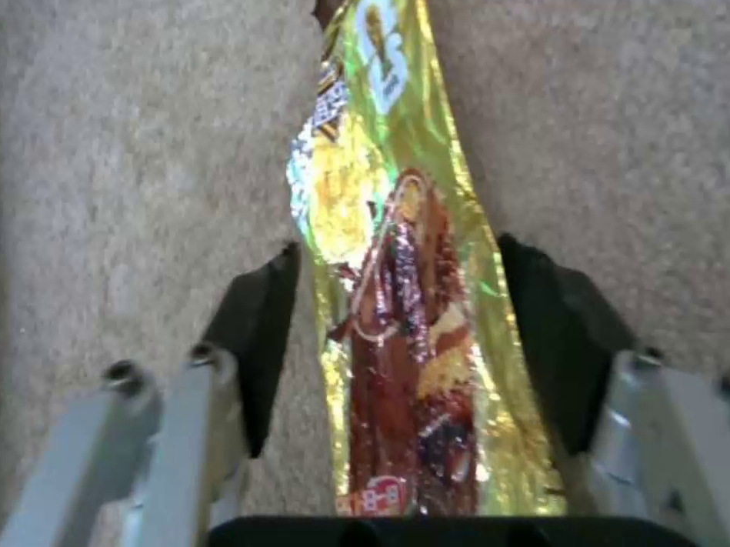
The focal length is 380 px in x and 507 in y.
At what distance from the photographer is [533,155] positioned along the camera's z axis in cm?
11.8

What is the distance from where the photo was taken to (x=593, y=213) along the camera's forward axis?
4.34 inches

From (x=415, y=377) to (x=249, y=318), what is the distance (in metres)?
0.054

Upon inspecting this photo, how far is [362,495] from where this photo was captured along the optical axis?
0.122 m

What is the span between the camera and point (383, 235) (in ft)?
0.408

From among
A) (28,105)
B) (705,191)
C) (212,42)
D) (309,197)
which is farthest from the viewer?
(28,105)

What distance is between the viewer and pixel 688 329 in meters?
0.099

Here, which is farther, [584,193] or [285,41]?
[285,41]

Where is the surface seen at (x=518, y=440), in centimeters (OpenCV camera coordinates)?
(4.1, 3.4, 10.0)

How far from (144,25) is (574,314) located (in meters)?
0.228

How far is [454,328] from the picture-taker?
11.2 cm

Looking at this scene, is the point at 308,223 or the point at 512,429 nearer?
the point at 512,429

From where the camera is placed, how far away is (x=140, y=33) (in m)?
0.200

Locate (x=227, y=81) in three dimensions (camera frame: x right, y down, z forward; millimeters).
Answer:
(-63, -67, 172)

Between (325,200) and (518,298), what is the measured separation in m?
0.069

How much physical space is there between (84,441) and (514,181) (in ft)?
0.393

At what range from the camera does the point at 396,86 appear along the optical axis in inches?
4.91

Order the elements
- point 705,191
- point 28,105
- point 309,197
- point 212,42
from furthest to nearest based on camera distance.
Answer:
point 28,105 > point 212,42 > point 309,197 > point 705,191

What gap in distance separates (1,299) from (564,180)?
12.15 inches

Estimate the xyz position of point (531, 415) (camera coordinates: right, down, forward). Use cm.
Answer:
(4.6, 2.9, 10.2)

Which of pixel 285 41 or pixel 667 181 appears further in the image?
pixel 285 41

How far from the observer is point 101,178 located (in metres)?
0.202

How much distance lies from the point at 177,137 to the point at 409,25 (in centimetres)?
12.1
